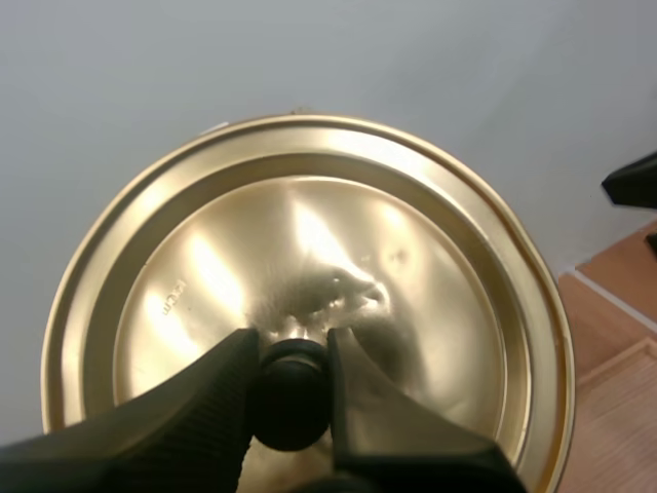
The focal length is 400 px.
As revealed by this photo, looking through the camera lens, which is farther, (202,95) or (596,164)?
(596,164)

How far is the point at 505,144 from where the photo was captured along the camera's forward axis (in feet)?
1.484

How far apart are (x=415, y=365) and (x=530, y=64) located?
397 mm

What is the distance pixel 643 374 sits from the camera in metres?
0.509

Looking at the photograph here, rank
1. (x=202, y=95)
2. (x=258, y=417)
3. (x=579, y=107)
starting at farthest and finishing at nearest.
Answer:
(x=579, y=107) > (x=202, y=95) > (x=258, y=417)

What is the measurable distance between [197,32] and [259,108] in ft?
0.234

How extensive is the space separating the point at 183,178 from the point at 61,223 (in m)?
0.244

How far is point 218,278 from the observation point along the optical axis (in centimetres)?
14.4

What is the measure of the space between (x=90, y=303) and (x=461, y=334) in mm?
132

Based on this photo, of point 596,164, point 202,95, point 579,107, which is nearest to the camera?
point 202,95

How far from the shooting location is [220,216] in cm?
14.8

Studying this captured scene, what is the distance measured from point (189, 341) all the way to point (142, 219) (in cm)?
4.7

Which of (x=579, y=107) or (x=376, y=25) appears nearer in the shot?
(x=376, y=25)

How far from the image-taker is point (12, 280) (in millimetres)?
327

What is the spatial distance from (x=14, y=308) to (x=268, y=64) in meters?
0.299

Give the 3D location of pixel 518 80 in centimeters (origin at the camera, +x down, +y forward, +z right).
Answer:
(-17.3, 41.6, 19.2)

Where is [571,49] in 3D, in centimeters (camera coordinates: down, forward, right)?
(-20.9, 42.1, 25.1)

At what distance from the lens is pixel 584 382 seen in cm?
53.2

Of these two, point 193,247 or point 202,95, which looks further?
point 202,95

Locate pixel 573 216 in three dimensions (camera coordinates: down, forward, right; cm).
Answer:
(-4.2, 56.9, 34.1)

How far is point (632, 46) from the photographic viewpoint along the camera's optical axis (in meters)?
0.451

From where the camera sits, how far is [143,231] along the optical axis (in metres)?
0.143

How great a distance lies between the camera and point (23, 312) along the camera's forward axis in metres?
0.343
